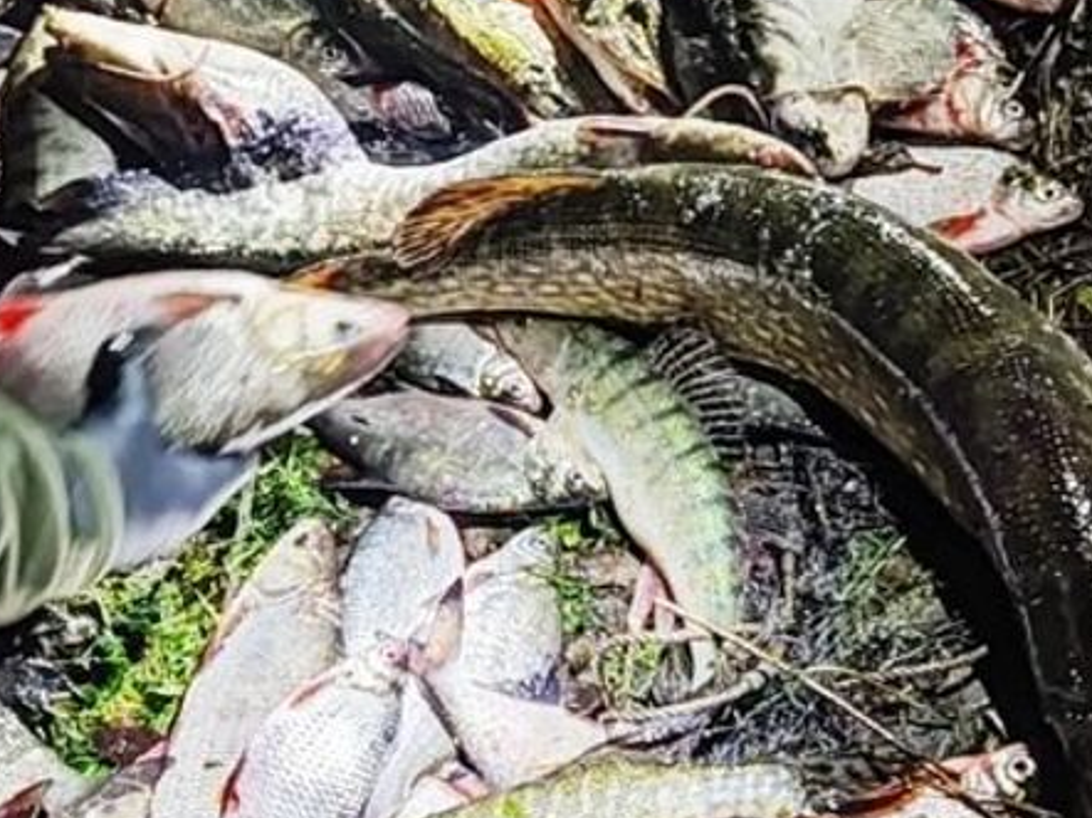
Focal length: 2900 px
### How long is the dead fish at (386, 191) from one end to the other in metres?
0.52

### How far is the dead fish at (386, 191) from me, looking through this camera in metres?
2.06

